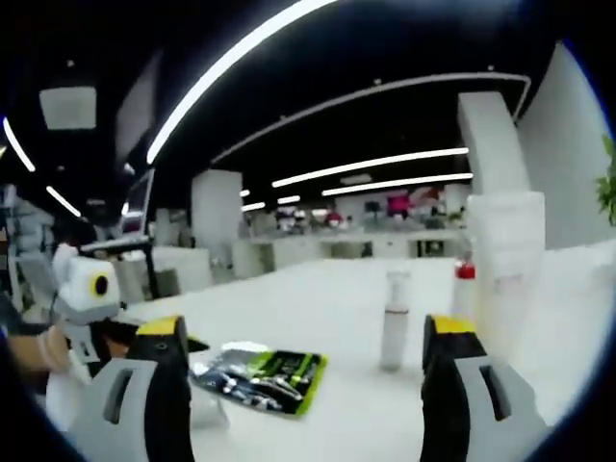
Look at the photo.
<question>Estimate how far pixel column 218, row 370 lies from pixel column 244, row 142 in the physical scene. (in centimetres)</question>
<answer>396.1</answer>
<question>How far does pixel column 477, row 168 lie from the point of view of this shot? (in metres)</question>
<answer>1.820</answer>
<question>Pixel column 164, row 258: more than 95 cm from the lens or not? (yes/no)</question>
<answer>yes</answer>
